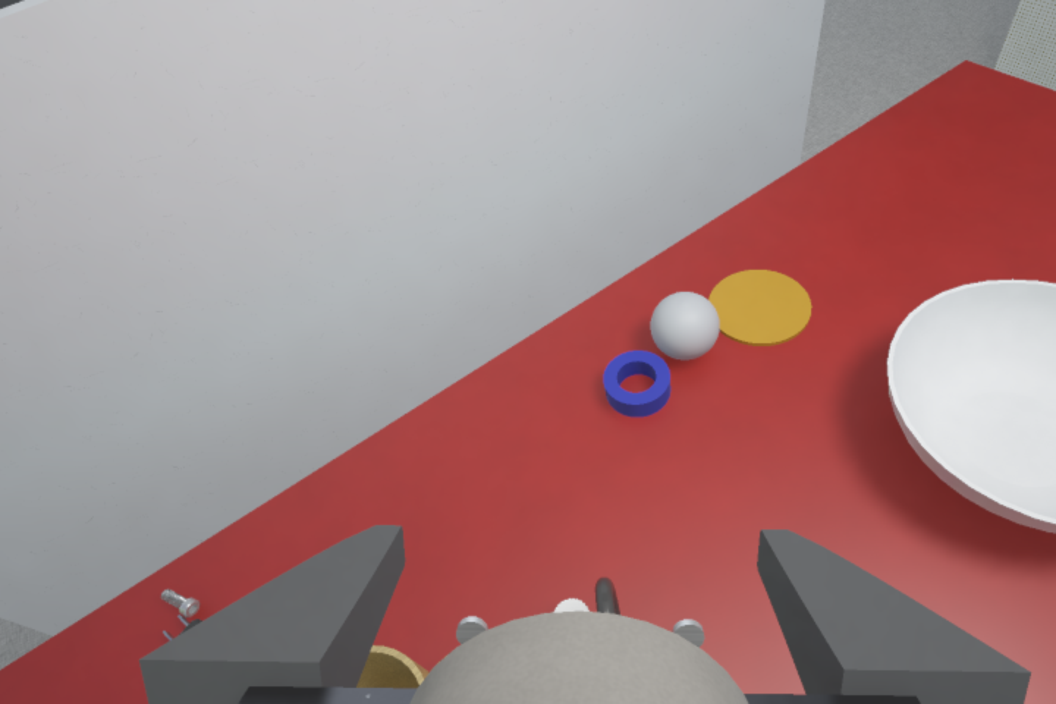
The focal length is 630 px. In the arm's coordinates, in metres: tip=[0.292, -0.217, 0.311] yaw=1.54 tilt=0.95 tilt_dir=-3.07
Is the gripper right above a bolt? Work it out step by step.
Bolt: at (181, 603)
Where the gripper would land if lowered straight down: below the image
Error right in the image ≈ -0.332 m
Error up in the image ≈ 0.079 m
Image right, in the arm's axes = (cos(yaw), sin(yaw)) = (cos(1.54), sin(1.54)) = (0.031, 1.000)
Image up, in the arm's axes = (-sin(yaw), cos(yaw)) = (-1.000, 0.031)
Move = error right · image right + error up · image up = -0.332 · (0.031, 1.000) + 0.079 · (-1.000, 0.031) = (-0.089, -0.330) m
Target = tip + move = (0.292, -0.217) + (-0.089, -0.330) = (0.203, -0.547) m
Length of the move = √((-0.089)² + (-0.330)²) = 0.342 m
Lined up (within 0.02 m)? 0.342 ≥ 0.02, so no
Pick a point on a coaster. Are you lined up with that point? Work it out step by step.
Coaster: at (760, 307)
Where the gripper would land if lowered straight down: below the image
Error right in the image ≈ 0.121 m
Error up in the image ≈ 0.321 m
Image right, in the arm's axes = (cos(yaw), sin(yaw)) = (cos(1.54), sin(1.54)) = (0.031, 1.000)
Image up, in the arm's axes = (-sin(yaw), cos(yaw)) = (-1.000, 0.031)
Move = error right · image right + error up · image up = 0.121 · (0.031, 1.000) + 0.321 · (-1.000, 0.031) = (-0.317, 0.131) m
Target = tip + move = (0.292, -0.217) + (-0.317, 0.131) = (-0.025, -0.086) m
Length of the move = √((-0.317)² + 0.131²) = 0.343 m
Lined up (within 0.02 m)? 0.343 ≥ 0.02, so no
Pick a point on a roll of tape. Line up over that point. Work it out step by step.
Roll of tape: at (641, 399)
Where the gripper would land if lowered straight down: below the image
Error right in the image ≈ 0.012 m
Error up in the image ≈ 0.221 m
Image right, in the arm's axes = (cos(yaw), sin(yaw)) = (cos(1.54), sin(1.54)) = (0.031, 1.000)
Image up, in the arm's axes = (-sin(yaw), cos(yaw)) = (-1.000, 0.031)
Move = error right · image right + error up · image up = 0.012 · (0.031, 1.000) + 0.221 · (-1.000, 0.031) = (-0.221, 0.019) m
Target = tip + move = (0.292, -0.217) + (-0.221, 0.019) = (0.071, -0.198) m
Length of the move = √((-0.221)² + 0.019²) = 0.222 m
Already lined up (within 0.02 m)? 0.222 ≥ 0.02, so no
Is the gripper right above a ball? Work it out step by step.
Ball: at (685, 326)
Where the gripper would land if lowered straight down: below the image
Error right in the image ≈ 0.051 m
Error up in the image ≈ 0.268 m
Image right, in the arm's axes = (cos(yaw), sin(yaw)) = (cos(1.54), sin(1.54)) = (0.031, 1.000)
Image up, in the arm's axes = (-sin(yaw), cos(yaw)) = (-1.000, 0.031)
Move = error right · image right + error up · image up = 0.051 · (0.031, 1.000) + 0.268 · (-1.000, 0.031) = (-0.266, 0.059) m
Target = tip + move = (0.292, -0.217) + (-0.266, 0.059) = (0.026, -0.158) m
Length of the move = √((-0.266)² + 0.059²) = 0.272 m
Lined up (within 0.02 m)? 0.272 ≥ 0.02, so no
